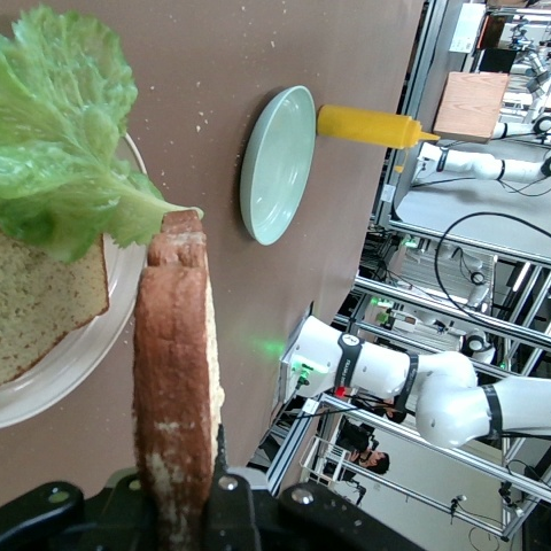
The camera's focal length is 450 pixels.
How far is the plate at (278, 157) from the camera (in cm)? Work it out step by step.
Physical size ≈ 18.9 cm
Opposite edges: (257, 240), (295, 86)
Size in the image = √((295 − 257)² + (240 − 86)²) = 159 px
Distance from the camera = focal length × physical size / size in the image = 450 × 18.9 / 159 = 53.5 cm
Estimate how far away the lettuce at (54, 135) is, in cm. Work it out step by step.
Physical size ≈ 10.1 cm
Opposite edges: (13, 25), (93, 238)
Size in the image = √((93 − 13)² + (238 − 25)²) = 228 px
Distance from the camera = focal length × physical size / size in the image = 450 × 10.1 / 228 = 19.9 cm
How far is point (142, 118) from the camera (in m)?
0.335
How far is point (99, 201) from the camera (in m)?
0.220
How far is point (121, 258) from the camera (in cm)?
34.2
